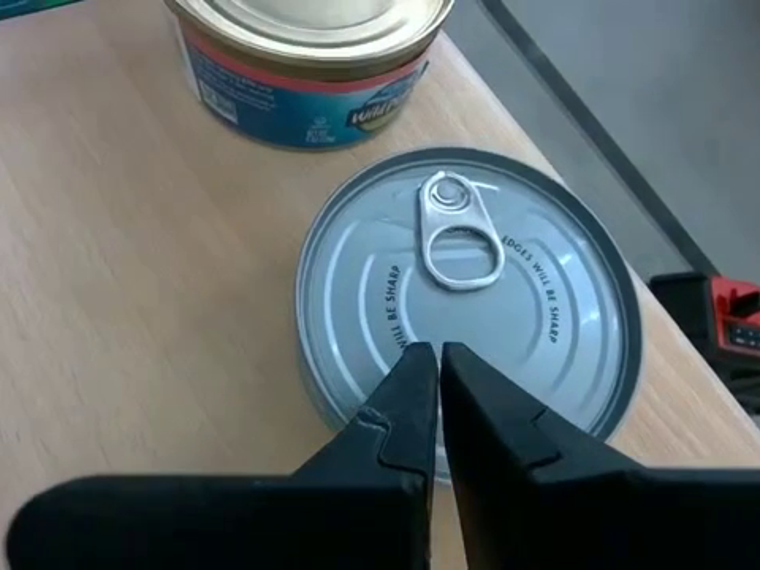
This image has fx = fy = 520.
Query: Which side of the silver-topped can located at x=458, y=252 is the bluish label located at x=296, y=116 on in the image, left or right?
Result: Left.
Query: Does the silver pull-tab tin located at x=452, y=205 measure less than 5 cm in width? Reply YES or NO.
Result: YES.
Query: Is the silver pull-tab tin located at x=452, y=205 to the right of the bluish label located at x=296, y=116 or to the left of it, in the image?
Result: Right.
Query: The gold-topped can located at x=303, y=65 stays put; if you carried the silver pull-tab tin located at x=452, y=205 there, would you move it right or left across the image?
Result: Left.
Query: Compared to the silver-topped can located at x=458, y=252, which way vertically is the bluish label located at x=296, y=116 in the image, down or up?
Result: Up.
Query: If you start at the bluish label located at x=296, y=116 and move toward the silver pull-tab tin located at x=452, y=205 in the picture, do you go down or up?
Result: Down.
